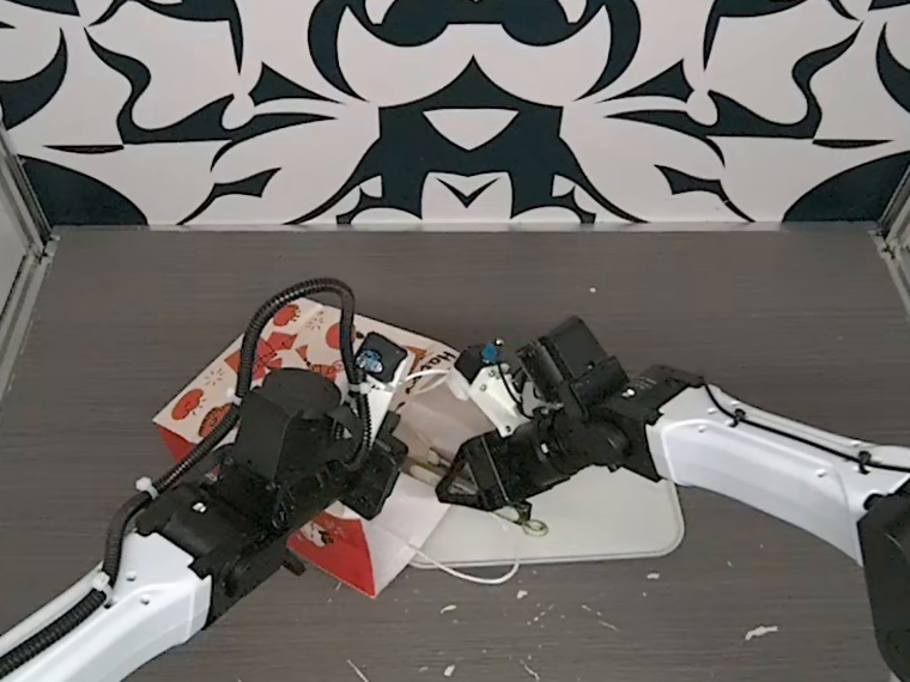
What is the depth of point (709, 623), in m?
0.886
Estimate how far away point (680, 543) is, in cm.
93.1
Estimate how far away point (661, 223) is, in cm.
127.4
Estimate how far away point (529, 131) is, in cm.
115.6
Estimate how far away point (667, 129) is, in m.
1.175
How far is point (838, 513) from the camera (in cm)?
52.9
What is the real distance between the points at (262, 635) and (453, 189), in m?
0.627
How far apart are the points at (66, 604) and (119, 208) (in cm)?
82.5
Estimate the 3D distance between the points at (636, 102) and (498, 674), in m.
0.686
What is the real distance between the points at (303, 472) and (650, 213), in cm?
79.5
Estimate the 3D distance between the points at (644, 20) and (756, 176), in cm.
29.2
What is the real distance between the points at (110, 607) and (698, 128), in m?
0.933
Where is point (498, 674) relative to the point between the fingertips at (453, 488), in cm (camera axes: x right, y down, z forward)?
4.3, 17.3, -1.8
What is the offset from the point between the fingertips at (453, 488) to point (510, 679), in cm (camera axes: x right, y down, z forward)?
5.4, 17.7, -1.8
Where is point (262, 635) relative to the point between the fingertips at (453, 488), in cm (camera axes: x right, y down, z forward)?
-18.6, 14.6, 1.0
